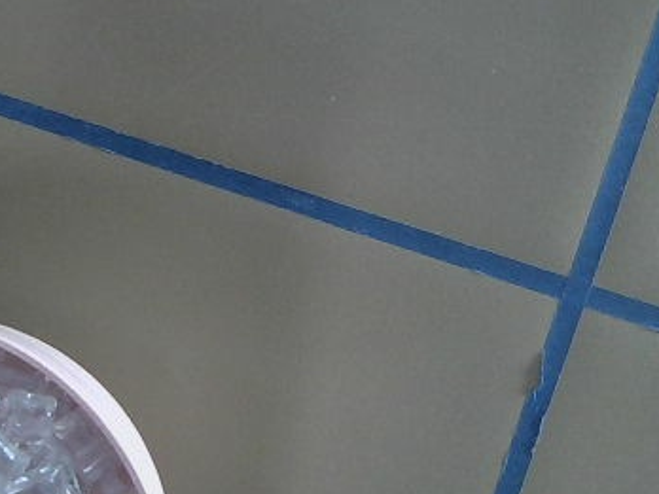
How far away from the viewer does the point at [351, 21] sit in centimetres? -> 37.6 cm
Range to the point at [317, 209] in centimetres? -> 38.3 cm
Tell me the distance from the viewpoint to the point at [12, 144]. Give it in centimetres. -> 38.4 cm
